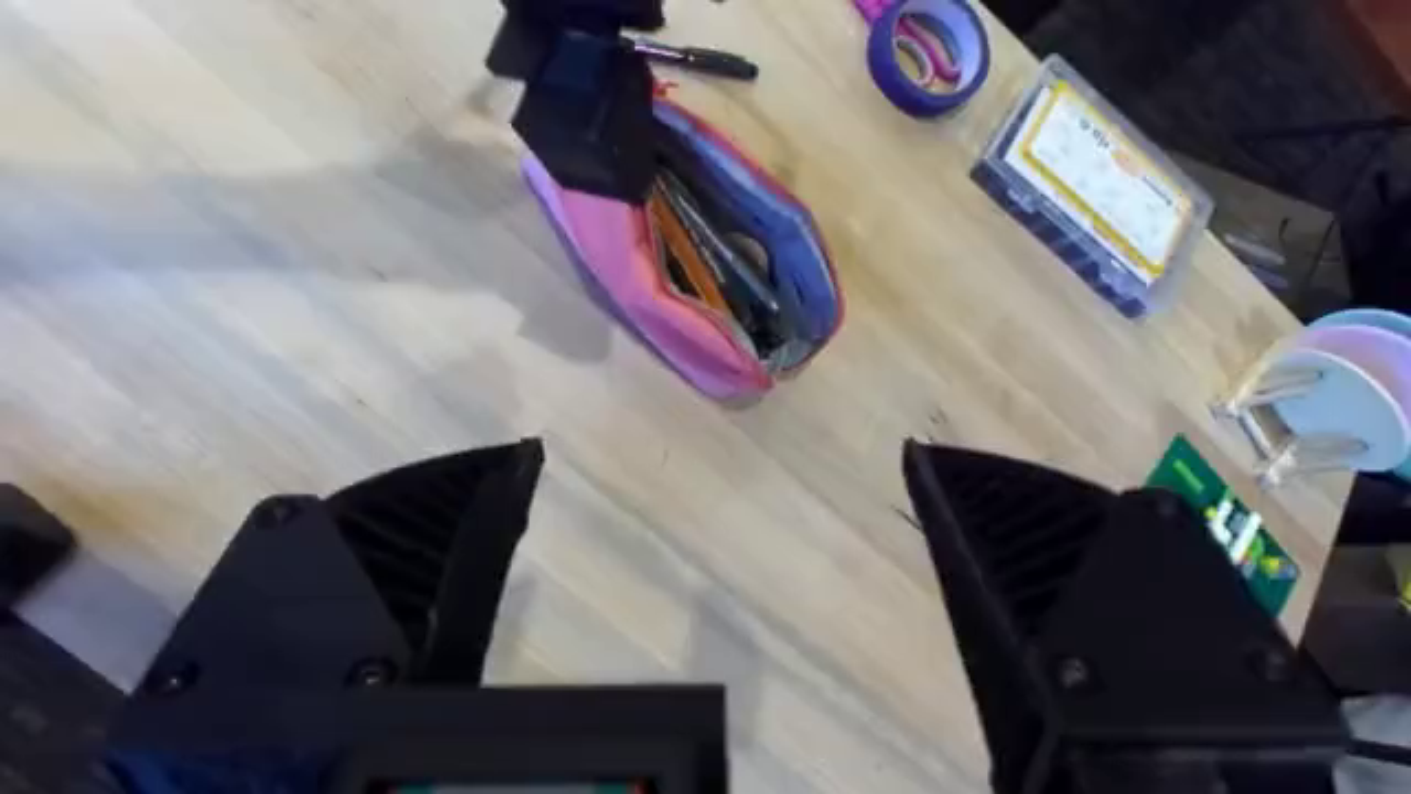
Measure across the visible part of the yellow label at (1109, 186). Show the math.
True size ≈ 16.1 cm
Opposite edges: (1029, 115), (1173, 242)
Size in pixels = √((1173 - 1029)² + (242 - 115)²) = 192 px
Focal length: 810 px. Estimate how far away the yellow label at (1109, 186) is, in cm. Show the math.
Distance = focal length · true size / size in pixels = 810 · 16.1 / 192 = 67.9 cm
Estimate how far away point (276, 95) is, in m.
0.480
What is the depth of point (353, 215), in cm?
48.0
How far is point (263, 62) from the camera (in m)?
0.482
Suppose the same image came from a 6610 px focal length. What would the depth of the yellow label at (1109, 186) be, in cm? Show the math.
Distance = focal length · true size / size in pixels = 6610 · 16.1 / 192 = 554.3 cm
